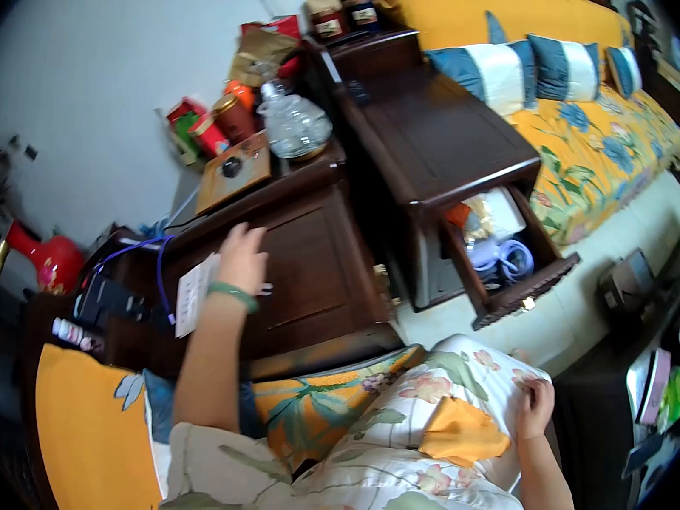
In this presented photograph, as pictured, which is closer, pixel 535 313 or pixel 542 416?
pixel 542 416

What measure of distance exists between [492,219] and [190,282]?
0.61 m

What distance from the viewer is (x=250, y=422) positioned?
0.52 metres

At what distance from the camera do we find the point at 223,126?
2.338 ft

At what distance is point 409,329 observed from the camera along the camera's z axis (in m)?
0.95

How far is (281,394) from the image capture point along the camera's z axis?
0.57m

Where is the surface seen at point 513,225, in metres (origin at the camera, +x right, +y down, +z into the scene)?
(0.347, -0.055, 0.436)

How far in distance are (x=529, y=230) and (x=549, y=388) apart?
30.5 centimetres

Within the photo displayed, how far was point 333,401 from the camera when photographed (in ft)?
1.73

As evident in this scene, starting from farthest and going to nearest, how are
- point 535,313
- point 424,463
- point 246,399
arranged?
point 535,313 > point 246,399 > point 424,463

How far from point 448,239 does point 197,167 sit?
3.010 ft

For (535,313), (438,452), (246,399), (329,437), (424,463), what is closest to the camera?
(424,463)

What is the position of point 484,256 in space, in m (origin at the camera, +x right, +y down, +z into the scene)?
(0.266, 0.005, 0.431)

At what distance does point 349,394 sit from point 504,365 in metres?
0.33

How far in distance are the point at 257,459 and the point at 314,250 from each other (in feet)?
1.09

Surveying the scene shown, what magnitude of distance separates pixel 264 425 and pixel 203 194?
0.63 m

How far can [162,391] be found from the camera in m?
0.39

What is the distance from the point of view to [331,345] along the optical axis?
1.960 feet

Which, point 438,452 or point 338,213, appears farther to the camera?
point 338,213

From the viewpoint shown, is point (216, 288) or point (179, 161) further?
point (179, 161)

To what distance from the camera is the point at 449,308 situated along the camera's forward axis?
88.6 centimetres

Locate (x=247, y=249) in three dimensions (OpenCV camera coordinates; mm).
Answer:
(-132, -7, 360)

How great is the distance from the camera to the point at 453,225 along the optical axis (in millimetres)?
470
